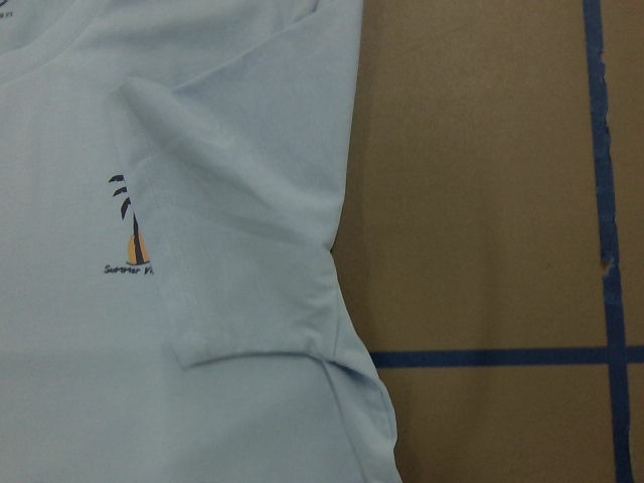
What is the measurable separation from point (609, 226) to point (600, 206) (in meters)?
0.012

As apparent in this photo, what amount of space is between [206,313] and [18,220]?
139 mm

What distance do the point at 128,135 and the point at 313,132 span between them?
11.8 cm

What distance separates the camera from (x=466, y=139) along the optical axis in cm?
27.5

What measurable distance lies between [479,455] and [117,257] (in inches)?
9.65

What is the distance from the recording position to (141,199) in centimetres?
28.8

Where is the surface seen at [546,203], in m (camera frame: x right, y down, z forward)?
(0.129, -0.021, 0.268)

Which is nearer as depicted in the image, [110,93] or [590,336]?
[590,336]

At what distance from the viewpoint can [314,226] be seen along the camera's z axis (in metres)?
0.274

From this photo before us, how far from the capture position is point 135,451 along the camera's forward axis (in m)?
0.279

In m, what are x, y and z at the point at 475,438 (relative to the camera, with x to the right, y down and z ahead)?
(0.086, 0.112, 0.264)

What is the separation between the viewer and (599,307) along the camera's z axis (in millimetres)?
262

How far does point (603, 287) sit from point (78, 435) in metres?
0.322

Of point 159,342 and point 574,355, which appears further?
point 159,342

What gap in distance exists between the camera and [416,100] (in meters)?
0.280

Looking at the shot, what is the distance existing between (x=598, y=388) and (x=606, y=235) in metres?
0.086

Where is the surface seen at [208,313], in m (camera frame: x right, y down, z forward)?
(-0.069, 0.044, 0.280)

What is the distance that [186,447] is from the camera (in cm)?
27.7

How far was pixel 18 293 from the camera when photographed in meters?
0.294

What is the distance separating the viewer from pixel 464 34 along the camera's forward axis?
0.279 metres

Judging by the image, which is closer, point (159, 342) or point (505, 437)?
point (505, 437)
